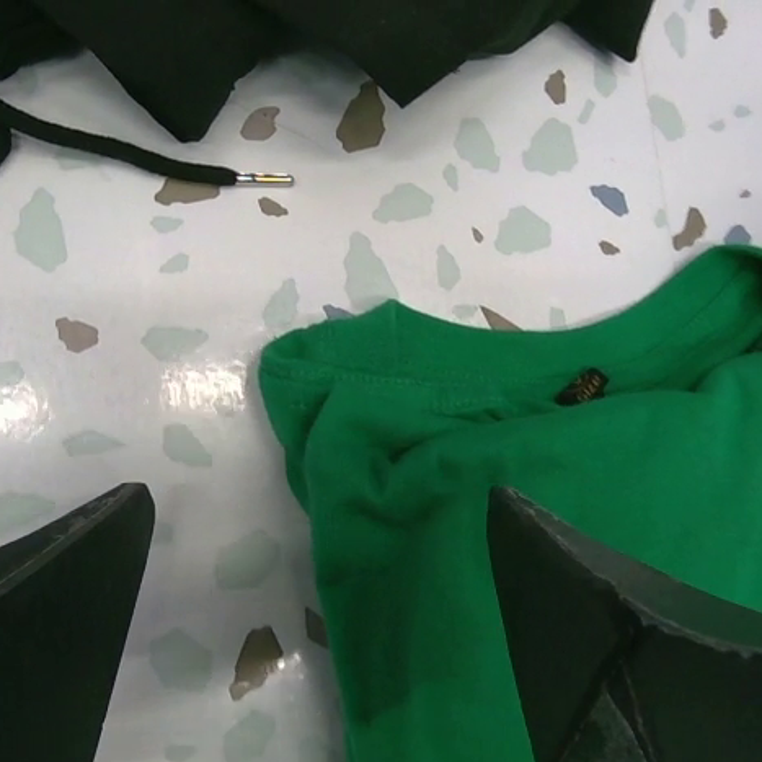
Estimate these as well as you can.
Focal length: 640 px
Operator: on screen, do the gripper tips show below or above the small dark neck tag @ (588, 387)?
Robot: The gripper tips appear below the small dark neck tag @ (588, 387) in the 2D image.
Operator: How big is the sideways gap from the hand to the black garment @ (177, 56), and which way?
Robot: Estimate: 3.4 cm to the left.
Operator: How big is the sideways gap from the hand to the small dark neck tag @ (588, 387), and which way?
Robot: Estimate: 8.3 cm to the right.
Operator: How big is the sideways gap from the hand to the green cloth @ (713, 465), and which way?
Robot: Estimate: 11.4 cm to the right.
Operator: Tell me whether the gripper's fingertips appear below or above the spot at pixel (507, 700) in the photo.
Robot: The gripper's fingertips appear above the spot at pixel (507, 700) in the photo.
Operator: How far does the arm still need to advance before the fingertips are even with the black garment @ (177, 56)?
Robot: 8.3 cm forward.
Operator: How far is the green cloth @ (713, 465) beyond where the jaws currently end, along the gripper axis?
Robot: Around 2.7 cm forward.
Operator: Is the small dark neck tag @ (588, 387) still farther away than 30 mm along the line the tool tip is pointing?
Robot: Yes
